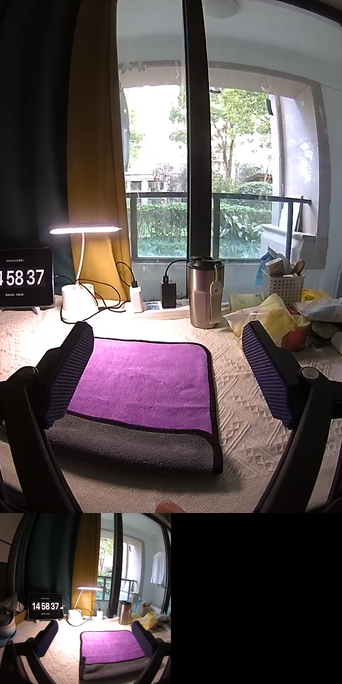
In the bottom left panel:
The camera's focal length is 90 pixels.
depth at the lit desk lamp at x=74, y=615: 0.573 m.
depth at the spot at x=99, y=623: 0.576 m.
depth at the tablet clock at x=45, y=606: 0.558 m.
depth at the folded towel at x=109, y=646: 0.353 m.
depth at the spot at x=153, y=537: 1.636 m.
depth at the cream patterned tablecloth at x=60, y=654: 0.290 m.
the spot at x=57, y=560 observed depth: 0.551 m.
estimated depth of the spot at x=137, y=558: 2.116 m.
